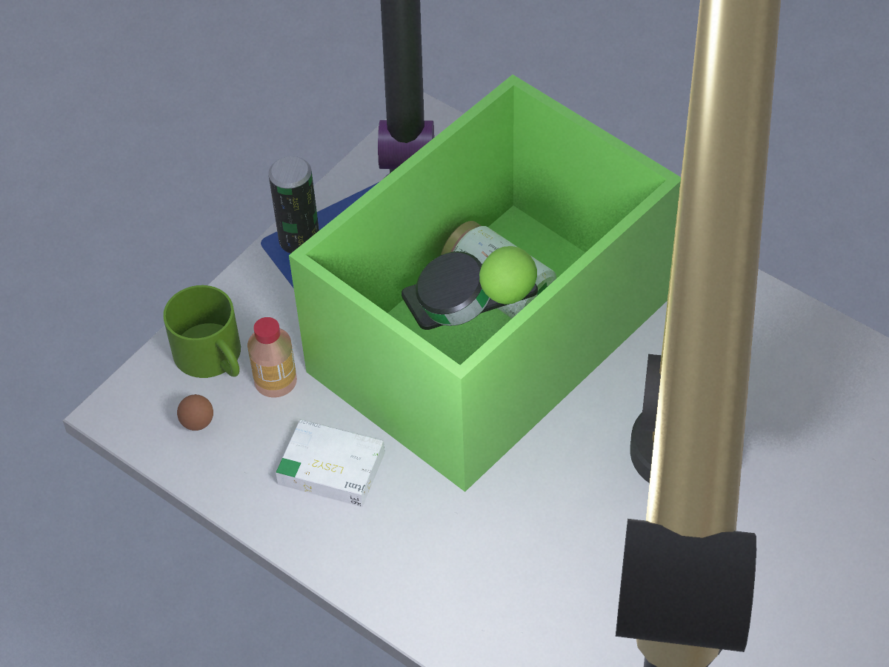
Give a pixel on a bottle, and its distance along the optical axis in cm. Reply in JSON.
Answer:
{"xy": [272, 359], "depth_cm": 210.3}

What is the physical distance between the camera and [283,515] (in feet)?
6.755

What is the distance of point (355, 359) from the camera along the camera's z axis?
80.98 inches

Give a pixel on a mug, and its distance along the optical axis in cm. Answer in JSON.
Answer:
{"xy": [203, 332], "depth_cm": 222.0}

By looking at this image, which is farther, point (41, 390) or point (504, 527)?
point (41, 390)

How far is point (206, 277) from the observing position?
10.333 ft

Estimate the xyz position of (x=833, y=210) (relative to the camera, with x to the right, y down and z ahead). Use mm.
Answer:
(693, -220, 3204)

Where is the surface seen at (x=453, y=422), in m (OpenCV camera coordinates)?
(0.009, 0.097, 1.977)

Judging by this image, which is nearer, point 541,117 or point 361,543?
point 361,543

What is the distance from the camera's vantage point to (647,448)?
205.9cm

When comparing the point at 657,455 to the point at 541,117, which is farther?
the point at 541,117

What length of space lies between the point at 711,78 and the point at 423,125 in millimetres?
804

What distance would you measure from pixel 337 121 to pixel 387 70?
122.7 centimetres

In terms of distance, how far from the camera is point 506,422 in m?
2.053

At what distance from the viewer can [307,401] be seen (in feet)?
7.075

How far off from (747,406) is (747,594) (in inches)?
34.40

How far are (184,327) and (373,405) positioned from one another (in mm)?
278

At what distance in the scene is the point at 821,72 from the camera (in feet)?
11.205

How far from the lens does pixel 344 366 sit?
2.092 meters
